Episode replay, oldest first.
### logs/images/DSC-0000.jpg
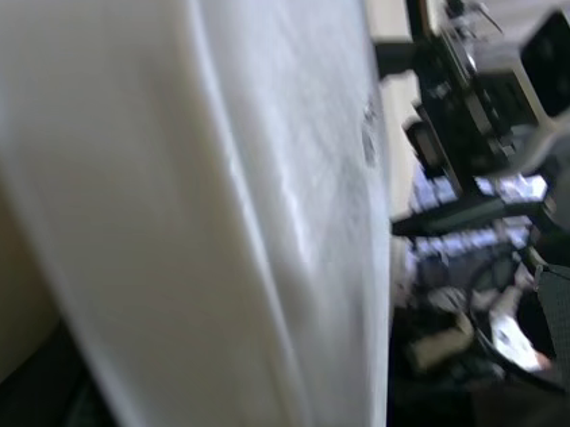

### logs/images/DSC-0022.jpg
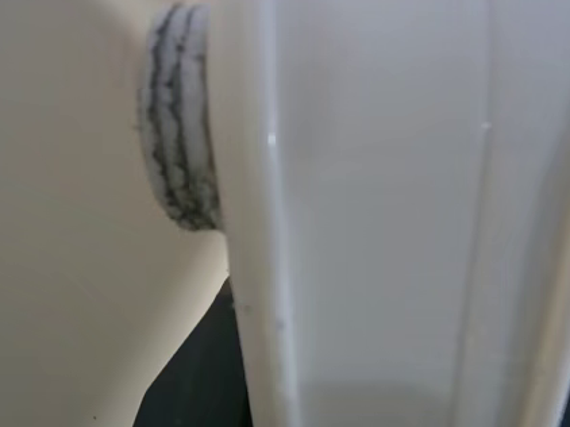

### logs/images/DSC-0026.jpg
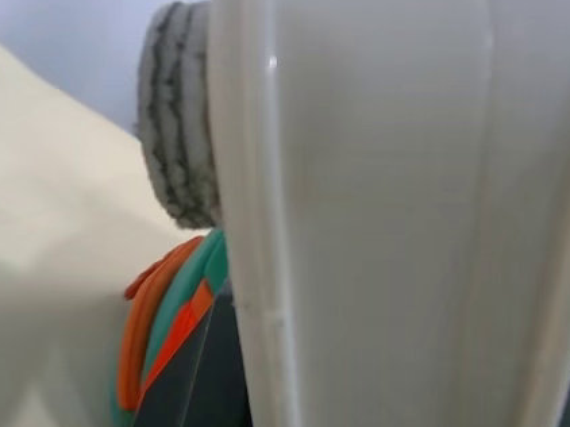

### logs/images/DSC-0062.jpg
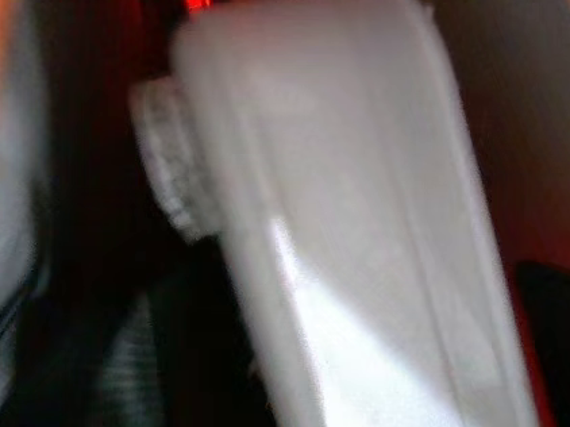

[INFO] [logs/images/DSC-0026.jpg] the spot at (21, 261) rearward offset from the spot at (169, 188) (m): 0.30
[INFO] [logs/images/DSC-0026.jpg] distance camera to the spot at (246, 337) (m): 0.06
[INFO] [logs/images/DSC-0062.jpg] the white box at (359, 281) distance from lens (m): 0.06
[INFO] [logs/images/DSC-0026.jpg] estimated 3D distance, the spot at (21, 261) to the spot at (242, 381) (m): 0.34
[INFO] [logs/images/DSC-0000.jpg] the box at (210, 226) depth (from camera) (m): 0.06
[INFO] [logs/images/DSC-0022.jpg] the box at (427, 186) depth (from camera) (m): 0.05
